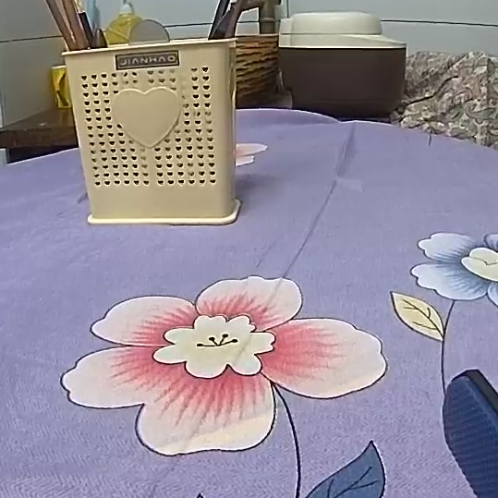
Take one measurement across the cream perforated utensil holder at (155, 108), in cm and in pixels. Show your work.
Physical size ≈ 13.3 cm
Edge pixels: (78, 135), (233, 131)
Size in the image = √((233 - 78)² + (135 - 131)²) = 155 px
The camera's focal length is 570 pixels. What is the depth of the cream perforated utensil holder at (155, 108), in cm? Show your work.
Depth = focal length · physical size / size in the image = 570 · 13.3 / 155 = 48.9 cm
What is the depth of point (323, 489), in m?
0.20
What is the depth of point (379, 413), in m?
0.24
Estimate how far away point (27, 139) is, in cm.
109.5
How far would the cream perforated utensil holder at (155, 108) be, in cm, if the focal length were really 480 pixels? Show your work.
Depth = focal length · physical size / size in the image = 480 · 13.3 / 155 = 41.2 cm
